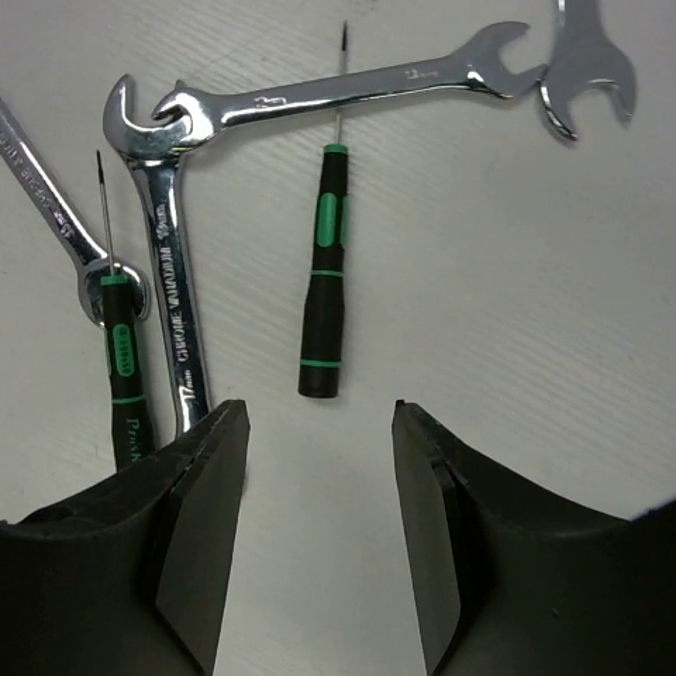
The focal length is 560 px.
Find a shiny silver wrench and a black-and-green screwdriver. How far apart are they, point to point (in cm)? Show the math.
Shiny silver wrench: pixel (473, 69), depth ≈ 21.1 cm
Black-and-green screwdriver: pixel (324, 309), depth ≈ 21.2 cm
Difference in the image plane ≈ 10.8 cm
Depth difference = 21.2 - 21.1 = 0.1 cm
Straight-line distance = √(difference in the image plane² + depth difference²) = √(10.8² + 0.1²) = 10.8 cm
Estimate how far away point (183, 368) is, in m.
0.227
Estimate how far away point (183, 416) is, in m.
0.228
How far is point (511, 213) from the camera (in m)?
0.216
